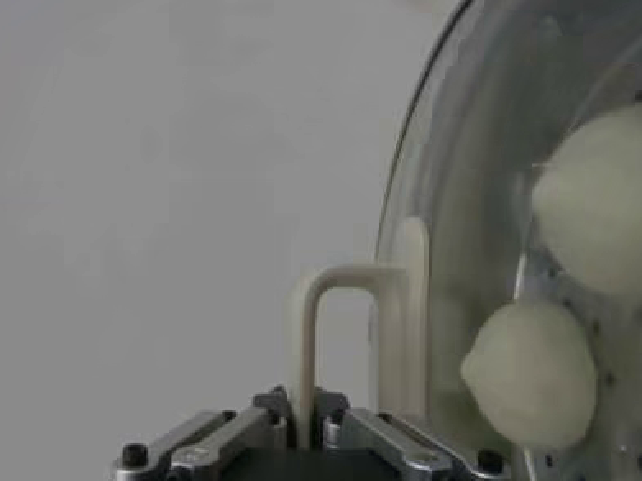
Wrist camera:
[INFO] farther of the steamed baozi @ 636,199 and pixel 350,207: pixel 350,207
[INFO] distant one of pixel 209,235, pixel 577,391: pixel 209,235
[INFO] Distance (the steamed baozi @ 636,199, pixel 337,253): 0.336 m
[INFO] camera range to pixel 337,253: 0.514 m
